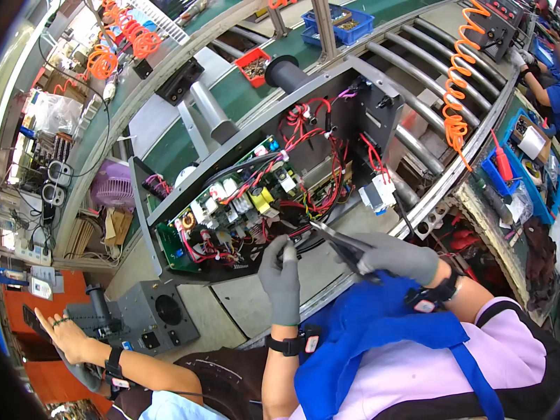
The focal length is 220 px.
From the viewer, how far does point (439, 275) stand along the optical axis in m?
0.246

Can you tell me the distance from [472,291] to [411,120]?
74.9cm

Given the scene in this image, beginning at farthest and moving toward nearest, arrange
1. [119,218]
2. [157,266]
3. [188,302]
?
[119,218]
[188,302]
[157,266]

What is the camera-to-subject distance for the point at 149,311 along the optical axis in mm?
536

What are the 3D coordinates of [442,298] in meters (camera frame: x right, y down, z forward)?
(0.255, 0.147, 0.250)

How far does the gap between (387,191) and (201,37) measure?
24.02 inches

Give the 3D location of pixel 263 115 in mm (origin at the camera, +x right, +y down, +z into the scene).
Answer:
(-21, -109, 233)

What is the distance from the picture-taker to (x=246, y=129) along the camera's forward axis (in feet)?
0.775

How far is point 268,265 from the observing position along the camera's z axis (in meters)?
0.363

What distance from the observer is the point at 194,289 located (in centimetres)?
69.8

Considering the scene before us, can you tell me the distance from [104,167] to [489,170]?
4.108 feet

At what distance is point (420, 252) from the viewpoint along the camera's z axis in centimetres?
25.4

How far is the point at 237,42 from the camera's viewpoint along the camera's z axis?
1146mm

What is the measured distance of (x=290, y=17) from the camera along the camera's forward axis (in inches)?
30.29

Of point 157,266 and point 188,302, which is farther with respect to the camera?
point 188,302

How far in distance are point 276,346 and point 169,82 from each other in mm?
1059

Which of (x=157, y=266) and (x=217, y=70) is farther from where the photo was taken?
(x=217, y=70)

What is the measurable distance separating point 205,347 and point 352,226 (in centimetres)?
67.5

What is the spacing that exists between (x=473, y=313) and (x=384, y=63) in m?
1.523

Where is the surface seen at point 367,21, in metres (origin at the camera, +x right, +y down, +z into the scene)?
(0.366, -0.827, 0.615)

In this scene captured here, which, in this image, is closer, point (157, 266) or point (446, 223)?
point (157, 266)

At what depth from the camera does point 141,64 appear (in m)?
0.327

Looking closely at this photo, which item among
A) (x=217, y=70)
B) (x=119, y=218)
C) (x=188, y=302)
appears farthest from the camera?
(x=217, y=70)
